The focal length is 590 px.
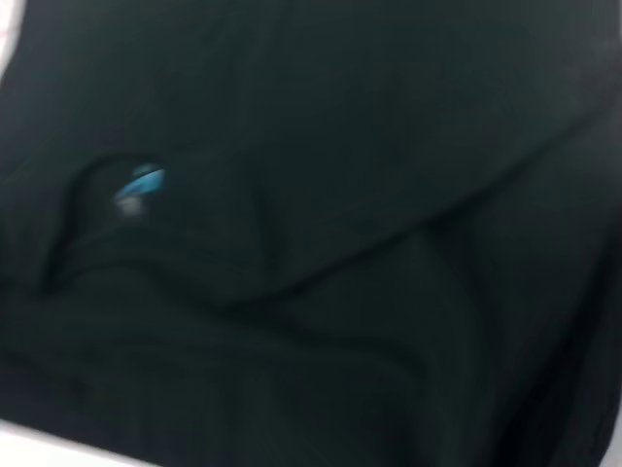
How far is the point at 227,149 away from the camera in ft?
1.162

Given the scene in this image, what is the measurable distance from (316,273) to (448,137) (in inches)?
3.57

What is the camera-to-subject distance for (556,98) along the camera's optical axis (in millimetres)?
261

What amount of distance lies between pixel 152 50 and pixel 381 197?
0.248 meters

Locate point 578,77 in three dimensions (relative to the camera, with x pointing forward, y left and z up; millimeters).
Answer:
(261, -115, 69)

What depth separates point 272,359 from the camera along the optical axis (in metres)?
0.279

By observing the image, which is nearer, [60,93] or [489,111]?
[489,111]

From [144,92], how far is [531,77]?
0.270 meters

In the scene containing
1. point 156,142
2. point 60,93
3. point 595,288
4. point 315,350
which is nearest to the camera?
point 595,288

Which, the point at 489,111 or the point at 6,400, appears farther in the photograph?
the point at 6,400

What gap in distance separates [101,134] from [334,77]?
19.1 centimetres

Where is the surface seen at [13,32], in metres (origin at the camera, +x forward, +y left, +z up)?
(0.572, 0.293, 0.195)

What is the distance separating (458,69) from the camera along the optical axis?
0.294 meters

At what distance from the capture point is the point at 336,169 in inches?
12.09

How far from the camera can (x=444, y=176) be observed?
0.273 m

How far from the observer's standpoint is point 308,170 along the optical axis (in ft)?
1.038

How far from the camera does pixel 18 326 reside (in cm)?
38.4

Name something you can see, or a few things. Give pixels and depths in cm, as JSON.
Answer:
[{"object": "label", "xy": [144, 181], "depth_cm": 38.0}, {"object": "cloth", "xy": [369, 195], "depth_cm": 28.9}]
